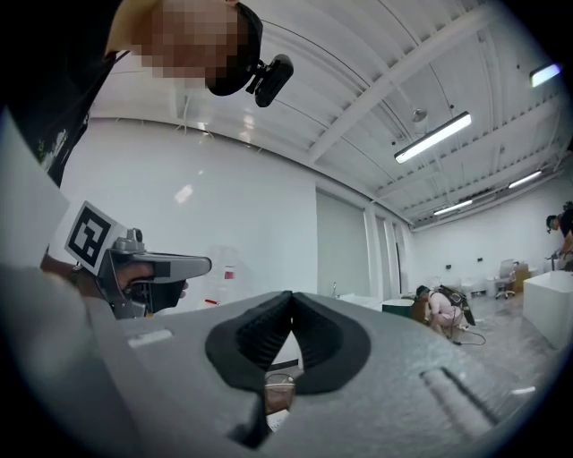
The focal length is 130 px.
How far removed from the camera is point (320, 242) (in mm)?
2107

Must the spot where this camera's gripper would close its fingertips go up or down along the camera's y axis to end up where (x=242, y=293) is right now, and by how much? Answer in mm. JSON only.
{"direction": "down", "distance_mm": 642}

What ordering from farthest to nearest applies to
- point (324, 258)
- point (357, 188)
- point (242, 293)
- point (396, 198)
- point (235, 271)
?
point (396, 198) > point (357, 188) > point (324, 258) > point (242, 293) > point (235, 271)

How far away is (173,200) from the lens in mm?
1147

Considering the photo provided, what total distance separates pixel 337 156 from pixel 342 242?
5.044 ft

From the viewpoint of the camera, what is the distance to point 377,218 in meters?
3.377

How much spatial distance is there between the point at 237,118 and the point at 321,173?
1672 mm

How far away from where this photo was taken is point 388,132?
4.871 ft

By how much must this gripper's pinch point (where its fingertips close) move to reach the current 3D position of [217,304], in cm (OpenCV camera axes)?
(-55.7, 56.7, 78.2)

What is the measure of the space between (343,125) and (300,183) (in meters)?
1.015

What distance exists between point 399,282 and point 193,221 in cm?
500.5

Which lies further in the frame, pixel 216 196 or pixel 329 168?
pixel 329 168

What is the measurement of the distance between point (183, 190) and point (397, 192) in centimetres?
410.9

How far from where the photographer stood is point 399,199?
301.4cm

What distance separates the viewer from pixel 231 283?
3.341 ft

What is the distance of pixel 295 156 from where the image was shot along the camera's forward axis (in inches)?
75.69

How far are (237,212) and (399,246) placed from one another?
456.8 cm

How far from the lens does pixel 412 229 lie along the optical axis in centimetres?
388.1

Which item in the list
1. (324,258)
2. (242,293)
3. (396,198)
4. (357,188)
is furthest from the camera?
(396,198)

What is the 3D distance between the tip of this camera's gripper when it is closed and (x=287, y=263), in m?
1.525

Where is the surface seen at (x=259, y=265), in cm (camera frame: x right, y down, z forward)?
(-33.0, 43.6, 140.8)

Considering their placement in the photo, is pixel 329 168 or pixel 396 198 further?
pixel 396 198

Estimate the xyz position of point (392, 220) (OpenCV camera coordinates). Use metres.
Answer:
(3.162, -0.137, 3.580)

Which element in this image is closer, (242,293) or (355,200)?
(242,293)

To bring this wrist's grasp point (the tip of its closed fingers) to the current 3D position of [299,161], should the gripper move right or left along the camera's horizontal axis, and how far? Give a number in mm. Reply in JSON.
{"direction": "right", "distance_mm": 161}

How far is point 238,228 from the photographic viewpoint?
141.6cm

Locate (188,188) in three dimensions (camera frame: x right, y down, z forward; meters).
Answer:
(-1.112, -0.404, 1.258)
